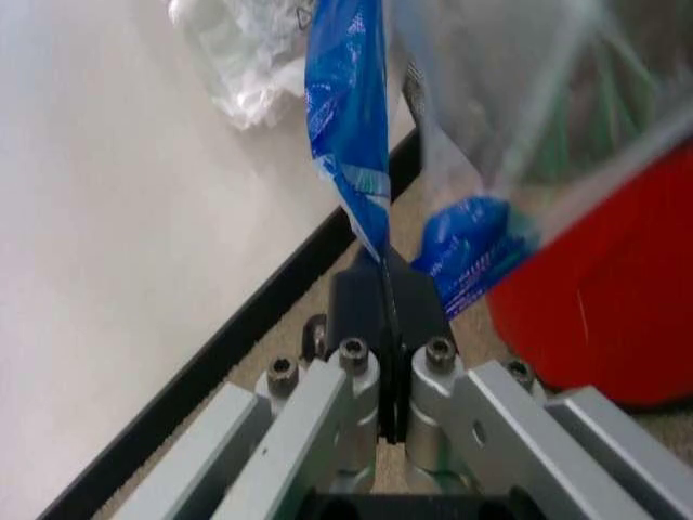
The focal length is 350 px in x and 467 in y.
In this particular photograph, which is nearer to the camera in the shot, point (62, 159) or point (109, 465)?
point (62, 159)

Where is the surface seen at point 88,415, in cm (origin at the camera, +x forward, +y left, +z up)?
(44.0, 32.2, -14.3)

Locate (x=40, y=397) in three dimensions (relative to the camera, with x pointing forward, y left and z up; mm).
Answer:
(412, 358, -118)

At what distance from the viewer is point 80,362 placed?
1.381 ft

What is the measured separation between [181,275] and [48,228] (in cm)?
13.7

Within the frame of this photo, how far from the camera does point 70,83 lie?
352 millimetres

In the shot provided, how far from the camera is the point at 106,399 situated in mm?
444

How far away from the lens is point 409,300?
104 mm

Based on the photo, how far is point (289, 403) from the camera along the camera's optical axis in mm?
71

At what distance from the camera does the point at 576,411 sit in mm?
70

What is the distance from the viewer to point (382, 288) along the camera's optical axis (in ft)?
0.38

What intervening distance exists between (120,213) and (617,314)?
0.46 meters

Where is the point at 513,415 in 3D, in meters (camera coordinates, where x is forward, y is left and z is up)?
(0.064, -0.031, -0.021)

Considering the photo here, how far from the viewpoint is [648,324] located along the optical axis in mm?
194

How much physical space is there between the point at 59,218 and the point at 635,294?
0.50 m

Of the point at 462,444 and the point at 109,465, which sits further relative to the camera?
the point at 109,465

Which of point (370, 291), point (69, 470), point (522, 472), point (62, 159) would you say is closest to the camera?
point (522, 472)

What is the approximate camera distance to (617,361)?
217 millimetres

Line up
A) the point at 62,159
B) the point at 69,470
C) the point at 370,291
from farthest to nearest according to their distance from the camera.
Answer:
the point at 69,470 > the point at 62,159 > the point at 370,291

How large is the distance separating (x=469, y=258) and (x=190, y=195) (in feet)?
1.26

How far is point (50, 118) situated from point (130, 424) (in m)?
0.29

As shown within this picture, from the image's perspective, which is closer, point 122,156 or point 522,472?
point 522,472

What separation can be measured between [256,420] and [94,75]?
405 mm
